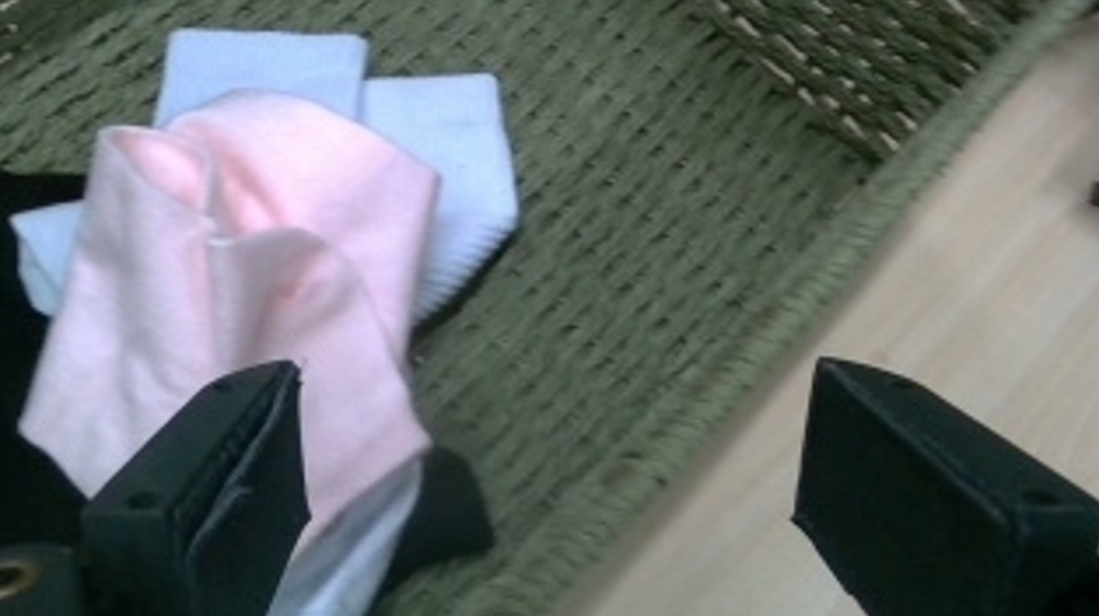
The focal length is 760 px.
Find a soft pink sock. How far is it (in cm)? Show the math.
Pixel: (260, 208)
Edge pixels: (70, 266), (403, 346)
Size in the image = √((403 - 70)² + (346 - 266)²) = 342 px
True size ≈ 9.2 cm
Depth = focal length · true size / size in the image = 760 · 9.2 / 342 = 20.4 cm
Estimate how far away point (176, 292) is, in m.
0.192
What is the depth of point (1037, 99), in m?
0.327
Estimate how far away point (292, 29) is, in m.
0.283
